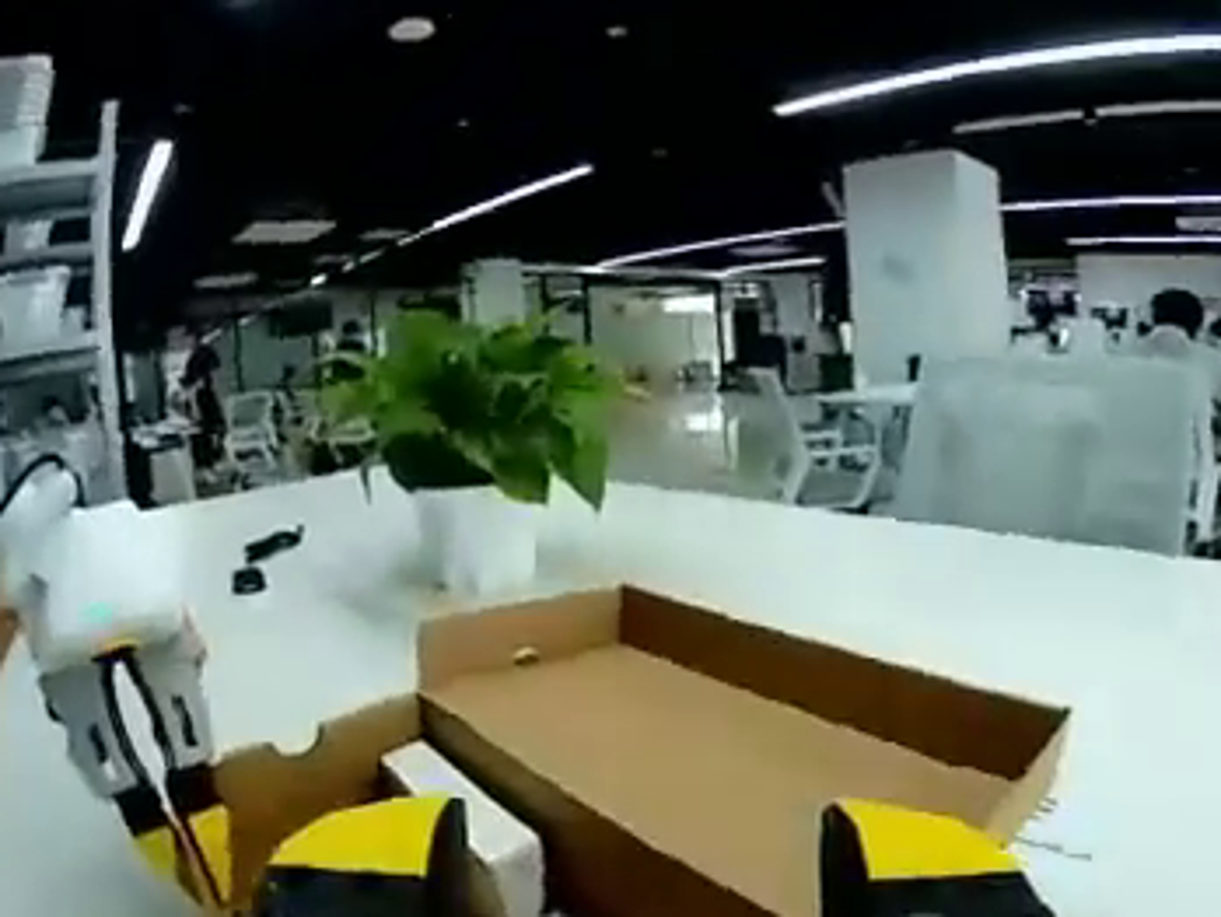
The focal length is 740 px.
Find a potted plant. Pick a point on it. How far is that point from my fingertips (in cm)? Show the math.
Where the fingertips would meet: pixel (679, 777), depth ≈ 12.8 cm
Potted plant: pixel (477, 411), depth ≈ 79.4 cm
Ahead = object depth − fingertip depth = 79.4 − 12.8 = 66.6 cm
Right of the fingertips ≈ -16.4 cm
Down from the fingertips ≈ -12.6 cm
Total distance = √(ahead² + right² + down²) = √(66.6² + (-16.4)² + (-12.6)²) = 69.7 cm
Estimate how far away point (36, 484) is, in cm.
23.8
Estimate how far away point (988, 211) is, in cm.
475.4
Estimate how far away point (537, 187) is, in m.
5.01
